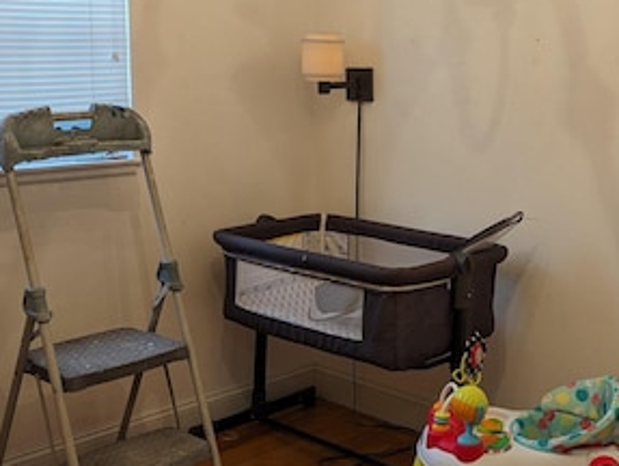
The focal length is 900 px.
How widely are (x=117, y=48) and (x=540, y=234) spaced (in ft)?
5.05

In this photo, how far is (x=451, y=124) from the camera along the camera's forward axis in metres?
3.12

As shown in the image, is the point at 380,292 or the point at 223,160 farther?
the point at 223,160

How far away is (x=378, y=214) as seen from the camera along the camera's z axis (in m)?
3.46

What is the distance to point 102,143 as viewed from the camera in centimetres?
279

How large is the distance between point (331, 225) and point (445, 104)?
67 centimetres

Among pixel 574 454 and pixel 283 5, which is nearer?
pixel 574 454

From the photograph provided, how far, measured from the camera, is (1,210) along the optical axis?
2.91m

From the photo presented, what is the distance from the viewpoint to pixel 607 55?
262 cm

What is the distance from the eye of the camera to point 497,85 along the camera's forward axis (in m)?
2.95

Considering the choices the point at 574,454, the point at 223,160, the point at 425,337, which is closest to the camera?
the point at 574,454

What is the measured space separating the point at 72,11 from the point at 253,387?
155 centimetres

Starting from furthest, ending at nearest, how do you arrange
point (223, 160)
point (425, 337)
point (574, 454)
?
point (223, 160)
point (425, 337)
point (574, 454)

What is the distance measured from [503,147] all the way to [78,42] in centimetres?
144

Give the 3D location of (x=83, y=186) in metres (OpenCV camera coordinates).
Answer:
(-0.73, -0.16, 3.07)

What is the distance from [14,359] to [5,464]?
12.7 inches

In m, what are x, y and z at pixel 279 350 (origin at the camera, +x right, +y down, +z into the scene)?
(-0.11, 0.46, 3.72)

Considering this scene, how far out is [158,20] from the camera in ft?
10.3

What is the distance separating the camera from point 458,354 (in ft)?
9.18

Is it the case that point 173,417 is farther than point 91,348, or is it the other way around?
point 173,417

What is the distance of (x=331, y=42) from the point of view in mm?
3242

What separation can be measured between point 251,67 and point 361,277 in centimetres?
113

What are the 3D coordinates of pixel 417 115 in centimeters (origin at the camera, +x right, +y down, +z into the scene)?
(39, -43, 324)
